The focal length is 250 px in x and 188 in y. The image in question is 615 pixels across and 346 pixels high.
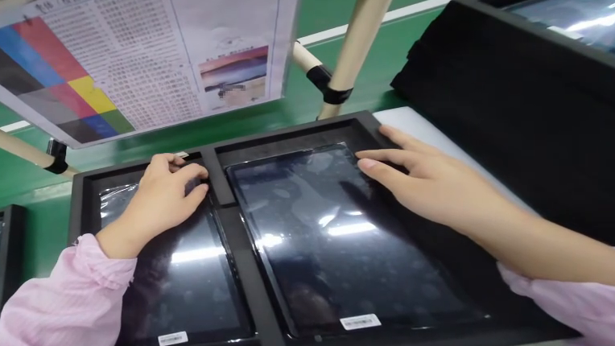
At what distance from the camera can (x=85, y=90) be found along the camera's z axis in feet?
0.610

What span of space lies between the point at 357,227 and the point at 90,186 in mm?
369

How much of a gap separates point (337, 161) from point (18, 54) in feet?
1.218

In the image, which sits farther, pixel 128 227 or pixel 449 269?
pixel 449 269

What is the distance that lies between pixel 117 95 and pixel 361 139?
0.320 m

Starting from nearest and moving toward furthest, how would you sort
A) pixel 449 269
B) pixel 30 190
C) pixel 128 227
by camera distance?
pixel 128 227 → pixel 449 269 → pixel 30 190

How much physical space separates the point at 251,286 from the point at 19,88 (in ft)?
1.158

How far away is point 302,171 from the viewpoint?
35.5 centimetres

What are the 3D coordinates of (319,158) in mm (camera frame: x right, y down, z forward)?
(13, -26, 368)

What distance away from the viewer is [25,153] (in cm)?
24.0

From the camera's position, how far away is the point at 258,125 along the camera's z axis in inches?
24.02

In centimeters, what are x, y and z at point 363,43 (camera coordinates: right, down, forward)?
(5.5, -18.3, 31.3)

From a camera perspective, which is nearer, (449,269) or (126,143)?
(449,269)

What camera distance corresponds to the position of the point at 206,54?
8.87 inches

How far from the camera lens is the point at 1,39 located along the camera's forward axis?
0.345 ft

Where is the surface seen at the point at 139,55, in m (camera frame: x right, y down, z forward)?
(-0.139, -0.145, 0.185)

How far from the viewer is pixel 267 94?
328 millimetres

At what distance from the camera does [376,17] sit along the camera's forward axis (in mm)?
284

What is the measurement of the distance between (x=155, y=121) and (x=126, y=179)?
14.8 cm

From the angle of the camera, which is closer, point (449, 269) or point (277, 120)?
point (449, 269)

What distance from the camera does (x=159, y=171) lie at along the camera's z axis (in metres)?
0.265

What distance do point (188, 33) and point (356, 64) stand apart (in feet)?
0.690

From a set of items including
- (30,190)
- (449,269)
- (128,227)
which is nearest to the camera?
(128,227)
